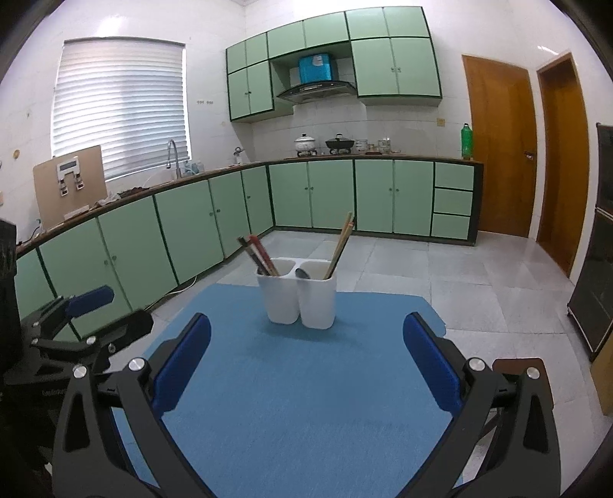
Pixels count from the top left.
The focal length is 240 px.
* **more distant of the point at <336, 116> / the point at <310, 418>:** point at <336, 116>
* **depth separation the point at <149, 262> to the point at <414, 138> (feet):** 2.7
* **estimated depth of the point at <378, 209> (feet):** 6.9
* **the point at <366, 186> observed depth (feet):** 6.7
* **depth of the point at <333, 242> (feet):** 7.2
